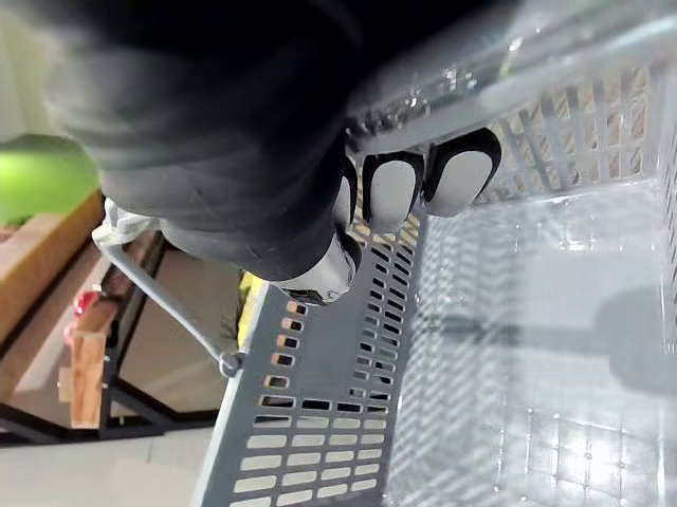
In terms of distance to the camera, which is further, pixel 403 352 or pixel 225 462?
pixel 403 352

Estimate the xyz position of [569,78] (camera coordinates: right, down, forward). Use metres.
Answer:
(0.039, -0.030, 0.051)

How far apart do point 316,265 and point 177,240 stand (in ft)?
0.123

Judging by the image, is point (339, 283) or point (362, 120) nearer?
point (362, 120)

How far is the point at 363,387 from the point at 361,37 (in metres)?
0.270

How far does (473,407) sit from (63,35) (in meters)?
0.312

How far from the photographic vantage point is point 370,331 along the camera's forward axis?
0.285 metres

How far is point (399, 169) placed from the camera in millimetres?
94

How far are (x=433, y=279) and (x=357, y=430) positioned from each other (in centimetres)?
16.0

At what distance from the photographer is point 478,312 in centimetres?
28.8

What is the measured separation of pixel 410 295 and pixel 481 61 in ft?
0.941

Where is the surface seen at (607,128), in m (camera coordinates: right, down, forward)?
(0.178, -0.088, 0.201)

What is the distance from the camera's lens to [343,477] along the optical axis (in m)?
0.264

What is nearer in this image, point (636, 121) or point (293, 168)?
point (293, 168)

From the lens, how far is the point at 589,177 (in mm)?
248

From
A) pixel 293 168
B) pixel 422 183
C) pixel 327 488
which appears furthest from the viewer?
pixel 327 488

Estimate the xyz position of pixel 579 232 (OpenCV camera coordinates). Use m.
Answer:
(0.200, -0.026, 0.255)

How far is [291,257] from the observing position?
0.081 meters

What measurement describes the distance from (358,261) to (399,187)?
0.036 metres

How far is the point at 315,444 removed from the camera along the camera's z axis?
9.60 inches

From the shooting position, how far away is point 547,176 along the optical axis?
263 mm

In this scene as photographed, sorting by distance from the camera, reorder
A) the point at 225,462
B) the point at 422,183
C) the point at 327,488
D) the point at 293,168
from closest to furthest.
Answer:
the point at 293,168 < the point at 422,183 < the point at 225,462 < the point at 327,488

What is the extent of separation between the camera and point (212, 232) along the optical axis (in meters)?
0.070
